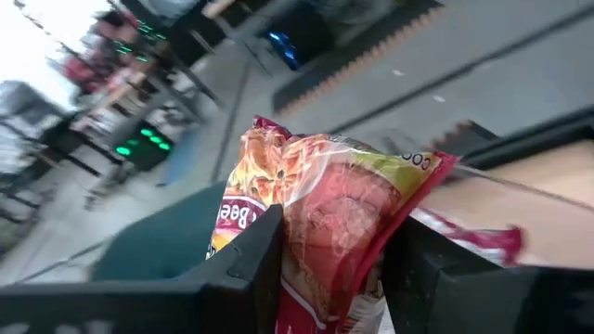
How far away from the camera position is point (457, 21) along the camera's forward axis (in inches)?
74.16

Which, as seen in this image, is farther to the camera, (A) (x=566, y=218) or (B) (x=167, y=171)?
(B) (x=167, y=171)

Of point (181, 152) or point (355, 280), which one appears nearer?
point (355, 280)

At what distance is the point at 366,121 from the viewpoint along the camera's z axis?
1759 mm

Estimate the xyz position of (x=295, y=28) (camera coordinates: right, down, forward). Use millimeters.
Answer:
(-15, -1170, 2510)

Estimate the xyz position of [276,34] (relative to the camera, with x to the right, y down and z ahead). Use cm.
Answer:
(-17.8, -111.3, 250.5)

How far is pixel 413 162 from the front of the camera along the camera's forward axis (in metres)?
0.081

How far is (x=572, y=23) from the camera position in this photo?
4.551 feet

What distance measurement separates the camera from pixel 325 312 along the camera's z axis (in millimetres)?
84

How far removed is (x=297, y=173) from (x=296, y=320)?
0.045 metres

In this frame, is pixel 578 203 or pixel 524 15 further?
pixel 524 15

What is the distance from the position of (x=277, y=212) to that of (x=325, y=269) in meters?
0.023

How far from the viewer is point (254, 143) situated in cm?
12.8

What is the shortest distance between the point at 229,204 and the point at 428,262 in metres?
0.085

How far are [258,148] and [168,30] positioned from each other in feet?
11.411

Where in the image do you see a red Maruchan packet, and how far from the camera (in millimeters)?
(335, 194), 89 millimeters

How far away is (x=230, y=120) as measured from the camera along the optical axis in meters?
2.799

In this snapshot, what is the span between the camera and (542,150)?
0.277m
